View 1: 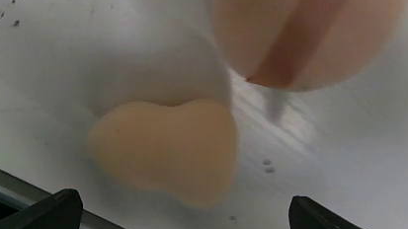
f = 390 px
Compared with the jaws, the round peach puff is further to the right in the image.
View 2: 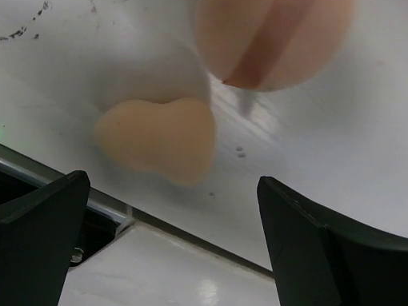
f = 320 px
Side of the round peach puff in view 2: right.
